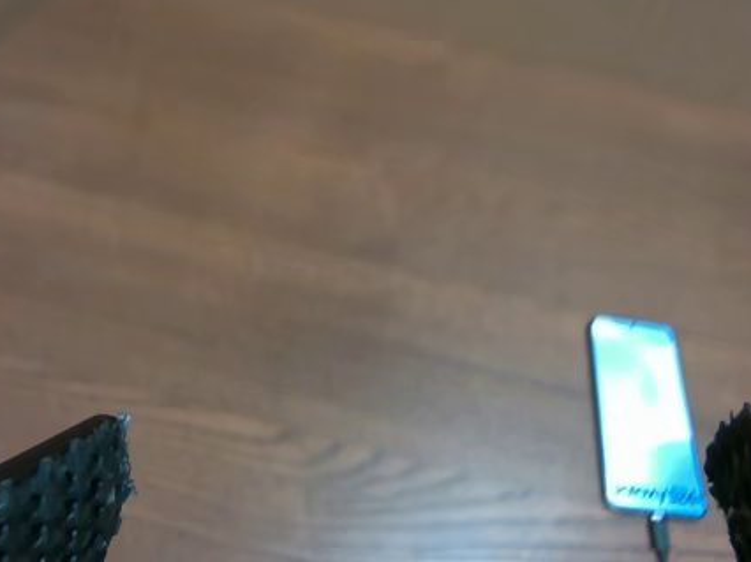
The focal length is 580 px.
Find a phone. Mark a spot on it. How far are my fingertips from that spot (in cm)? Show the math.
Where the fingertips would meet: pixel (399, 448), depth ≈ 9.5 cm
Phone: pixel (647, 446), depth ≈ 44.0 cm
Ahead = object depth - fingertip depth = 44.0 - 9.5 = 34.5 cm
Right of the fingertips ≈ 18.8 cm
Down from the fingertips ≈ 12.2 cm
Straight-line distance = √(ahead² + right² + down²) = √(34.5² + 18.8² + 12.2²) = 41.1 cm
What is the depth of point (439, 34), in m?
0.746
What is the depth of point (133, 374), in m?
0.433
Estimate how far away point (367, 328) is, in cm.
48.0
